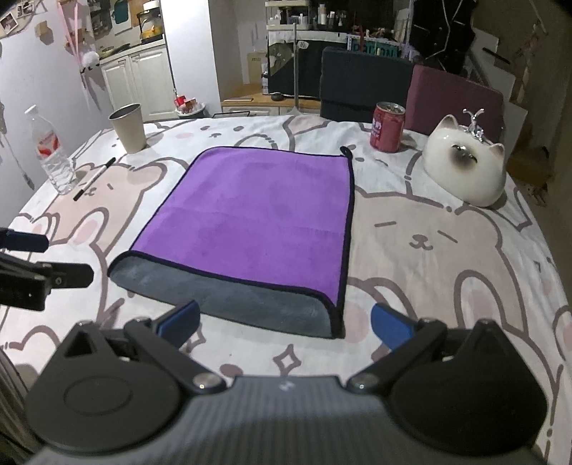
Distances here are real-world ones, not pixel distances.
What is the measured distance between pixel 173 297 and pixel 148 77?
8.167 feet

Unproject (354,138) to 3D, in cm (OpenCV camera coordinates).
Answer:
(14.2, -22.1, 51.7)

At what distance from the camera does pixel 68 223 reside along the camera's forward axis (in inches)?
14.88

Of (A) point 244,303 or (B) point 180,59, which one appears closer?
(A) point 244,303

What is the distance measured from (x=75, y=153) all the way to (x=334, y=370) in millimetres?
853

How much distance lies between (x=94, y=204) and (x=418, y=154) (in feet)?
2.147

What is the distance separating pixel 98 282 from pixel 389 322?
0.362 meters

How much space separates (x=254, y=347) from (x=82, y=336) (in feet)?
0.669

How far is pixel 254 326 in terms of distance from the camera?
0.267 m

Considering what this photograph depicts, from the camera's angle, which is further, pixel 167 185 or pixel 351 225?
pixel 167 185

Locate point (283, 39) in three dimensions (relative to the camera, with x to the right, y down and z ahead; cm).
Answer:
(-2.5, -152.0, 156.3)

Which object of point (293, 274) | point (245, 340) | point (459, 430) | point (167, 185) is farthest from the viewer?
point (167, 185)

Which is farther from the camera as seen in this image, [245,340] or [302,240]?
[302,240]

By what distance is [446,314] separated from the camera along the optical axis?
26.4cm

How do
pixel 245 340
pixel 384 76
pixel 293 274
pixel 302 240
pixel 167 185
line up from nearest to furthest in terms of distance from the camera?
pixel 245 340, pixel 293 274, pixel 302 240, pixel 167 185, pixel 384 76

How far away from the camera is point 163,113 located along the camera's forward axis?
2149 mm

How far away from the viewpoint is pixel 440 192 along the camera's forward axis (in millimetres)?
406

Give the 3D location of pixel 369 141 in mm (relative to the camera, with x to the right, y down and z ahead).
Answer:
(174, -214, 514)

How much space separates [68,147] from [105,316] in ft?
3.205

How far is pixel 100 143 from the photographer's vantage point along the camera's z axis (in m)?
0.590

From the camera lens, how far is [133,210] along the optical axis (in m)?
0.391

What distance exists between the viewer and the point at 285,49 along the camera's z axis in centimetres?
162.5

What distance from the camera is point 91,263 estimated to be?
0.321 meters
